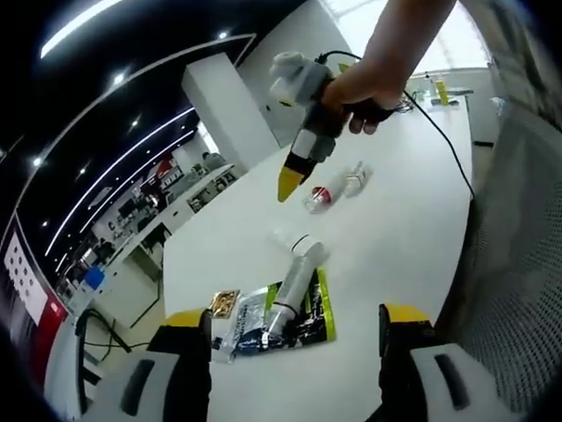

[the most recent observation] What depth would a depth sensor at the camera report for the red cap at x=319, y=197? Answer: 0.411 meters
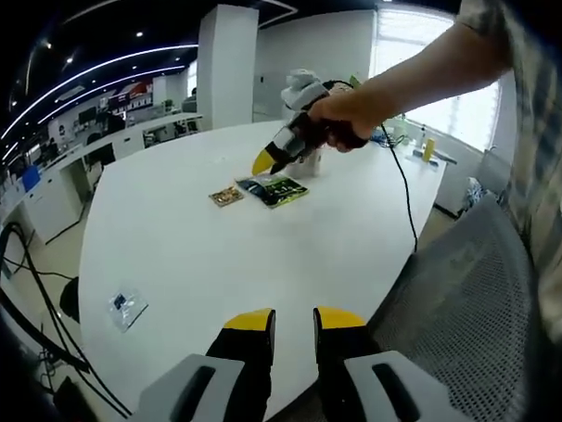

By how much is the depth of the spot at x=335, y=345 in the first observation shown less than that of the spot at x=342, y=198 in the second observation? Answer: 0.249 meters
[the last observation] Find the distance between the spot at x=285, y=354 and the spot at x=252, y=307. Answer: 0.067 meters
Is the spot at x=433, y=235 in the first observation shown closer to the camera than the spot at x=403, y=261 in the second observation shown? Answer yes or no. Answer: yes
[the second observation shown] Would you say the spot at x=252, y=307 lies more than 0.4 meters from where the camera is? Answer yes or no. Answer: no
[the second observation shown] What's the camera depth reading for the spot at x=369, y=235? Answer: 0.314 meters
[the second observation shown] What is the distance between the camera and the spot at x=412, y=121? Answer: 1.695 meters
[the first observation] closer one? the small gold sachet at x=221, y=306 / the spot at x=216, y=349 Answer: the spot at x=216, y=349
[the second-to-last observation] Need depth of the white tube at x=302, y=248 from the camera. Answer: 0.306 meters
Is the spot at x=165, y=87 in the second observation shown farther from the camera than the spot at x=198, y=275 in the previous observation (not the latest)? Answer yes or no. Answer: yes
